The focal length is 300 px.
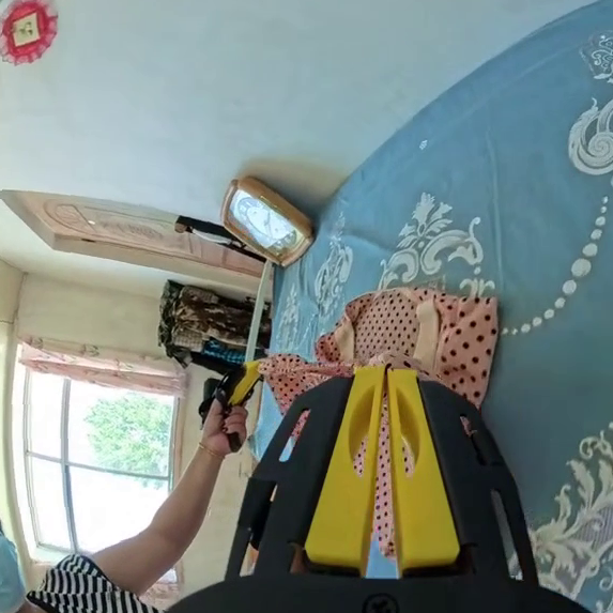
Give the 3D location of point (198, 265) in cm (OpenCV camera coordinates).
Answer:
(-90.4, -36.0, 250.6)

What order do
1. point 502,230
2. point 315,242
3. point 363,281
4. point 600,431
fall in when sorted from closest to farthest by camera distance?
point 600,431
point 502,230
point 363,281
point 315,242

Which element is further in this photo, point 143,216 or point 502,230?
point 143,216

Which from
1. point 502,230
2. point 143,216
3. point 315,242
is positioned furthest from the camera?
point 143,216

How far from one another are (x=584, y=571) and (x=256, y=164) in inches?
47.76

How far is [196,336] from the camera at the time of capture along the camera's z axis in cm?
263.2

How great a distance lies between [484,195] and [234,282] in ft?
7.860

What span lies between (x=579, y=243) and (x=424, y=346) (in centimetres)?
23.0

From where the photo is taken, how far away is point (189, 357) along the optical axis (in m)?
2.765

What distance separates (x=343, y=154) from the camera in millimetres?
869

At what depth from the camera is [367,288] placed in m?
0.633

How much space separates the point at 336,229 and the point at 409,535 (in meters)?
0.925

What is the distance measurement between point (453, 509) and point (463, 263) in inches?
15.30

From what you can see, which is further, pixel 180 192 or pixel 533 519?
pixel 180 192

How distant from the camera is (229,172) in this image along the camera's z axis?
3.552ft

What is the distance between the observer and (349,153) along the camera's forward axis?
2.818ft

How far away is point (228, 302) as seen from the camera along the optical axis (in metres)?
2.840

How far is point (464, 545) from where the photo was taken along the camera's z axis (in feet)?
0.145

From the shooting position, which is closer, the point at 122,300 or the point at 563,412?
the point at 563,412

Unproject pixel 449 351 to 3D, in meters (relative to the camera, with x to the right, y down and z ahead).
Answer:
(0.174, 0.050, 0.334)

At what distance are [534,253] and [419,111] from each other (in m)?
0.530

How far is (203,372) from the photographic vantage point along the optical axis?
336.8cm

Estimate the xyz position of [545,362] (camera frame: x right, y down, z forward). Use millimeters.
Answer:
(225, 42, 222)
